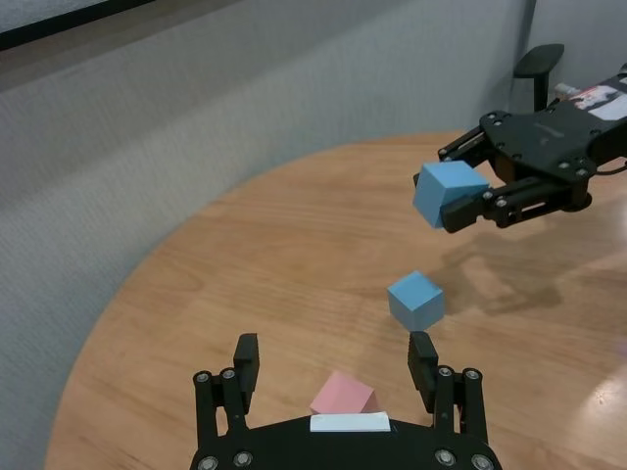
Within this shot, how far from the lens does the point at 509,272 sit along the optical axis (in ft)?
1.05

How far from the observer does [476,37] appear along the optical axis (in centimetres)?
97.2

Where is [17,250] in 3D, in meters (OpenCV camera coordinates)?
(-0.291, 0.011, 0.379)

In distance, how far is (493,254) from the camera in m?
0.34

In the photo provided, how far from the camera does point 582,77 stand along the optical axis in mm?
1139

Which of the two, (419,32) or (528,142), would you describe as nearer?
(528,142)

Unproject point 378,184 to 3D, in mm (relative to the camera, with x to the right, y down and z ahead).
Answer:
(85, -66, 468)

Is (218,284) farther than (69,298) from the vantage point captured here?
No

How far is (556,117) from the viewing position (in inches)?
9.34

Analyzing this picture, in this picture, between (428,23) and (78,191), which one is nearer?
(78,191)

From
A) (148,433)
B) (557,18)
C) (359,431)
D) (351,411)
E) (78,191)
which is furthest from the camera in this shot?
(557,18)

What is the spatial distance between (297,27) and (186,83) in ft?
0.66

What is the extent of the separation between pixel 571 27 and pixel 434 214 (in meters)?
1.24

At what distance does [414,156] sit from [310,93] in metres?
0.21

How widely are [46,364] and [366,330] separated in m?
0.37

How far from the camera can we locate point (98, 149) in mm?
407

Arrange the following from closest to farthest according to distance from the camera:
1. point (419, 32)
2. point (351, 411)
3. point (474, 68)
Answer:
point (351, 411) < point (419, 32) < point (474, 68)

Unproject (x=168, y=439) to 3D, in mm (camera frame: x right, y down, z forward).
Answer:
(-103, 146, 278)

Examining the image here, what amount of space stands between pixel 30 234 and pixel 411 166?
42.9cm

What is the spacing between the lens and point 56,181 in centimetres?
38.7

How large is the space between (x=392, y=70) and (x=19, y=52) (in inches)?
24.13

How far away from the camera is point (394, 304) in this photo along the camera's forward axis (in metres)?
0.30

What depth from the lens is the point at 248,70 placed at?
20.22 inches
